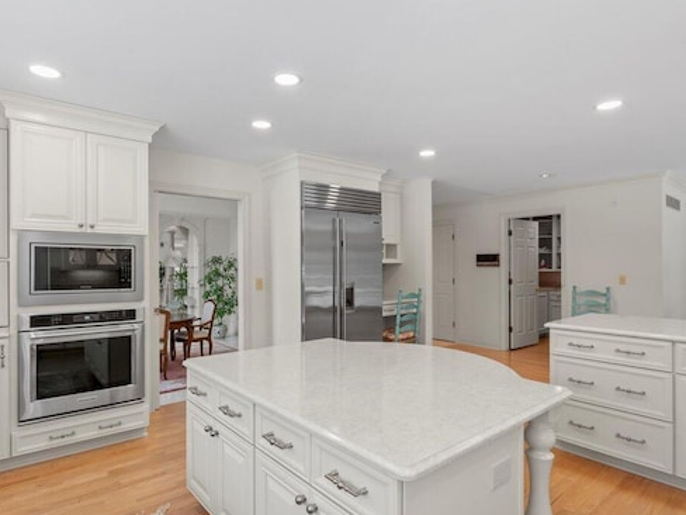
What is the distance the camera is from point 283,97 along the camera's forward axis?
2705mm

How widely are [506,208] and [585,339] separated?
3925mm

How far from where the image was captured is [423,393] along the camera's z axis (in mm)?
1551

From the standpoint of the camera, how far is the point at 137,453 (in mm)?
2949

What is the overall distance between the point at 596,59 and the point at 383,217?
3.12 metres

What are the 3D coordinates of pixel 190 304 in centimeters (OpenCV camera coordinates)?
(-268, 83, 740)

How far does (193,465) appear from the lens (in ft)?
7.09

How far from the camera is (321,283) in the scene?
4107 mm

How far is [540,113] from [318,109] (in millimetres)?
1560

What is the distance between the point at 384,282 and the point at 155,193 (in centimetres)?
293

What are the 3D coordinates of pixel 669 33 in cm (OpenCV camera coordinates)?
(149, -102, 197)

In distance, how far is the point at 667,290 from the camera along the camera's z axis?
16.5 feet

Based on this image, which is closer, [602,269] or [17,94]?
[17,94]

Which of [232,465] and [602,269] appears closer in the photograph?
[232,465]

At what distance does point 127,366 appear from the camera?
10.2 ft

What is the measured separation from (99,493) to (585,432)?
308cm

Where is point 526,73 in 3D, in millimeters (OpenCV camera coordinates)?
(1019, -1019, 2388)

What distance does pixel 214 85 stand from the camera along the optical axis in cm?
252

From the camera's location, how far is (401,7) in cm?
176

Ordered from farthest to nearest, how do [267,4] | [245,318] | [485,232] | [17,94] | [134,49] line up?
[485,232]
[245,318]
[17,94]
[134,49]
[267,4]

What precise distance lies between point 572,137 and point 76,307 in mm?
4048

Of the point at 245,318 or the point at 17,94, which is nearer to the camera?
the point at 17,94

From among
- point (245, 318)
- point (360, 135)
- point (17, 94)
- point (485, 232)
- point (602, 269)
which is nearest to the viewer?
point (17, 94)
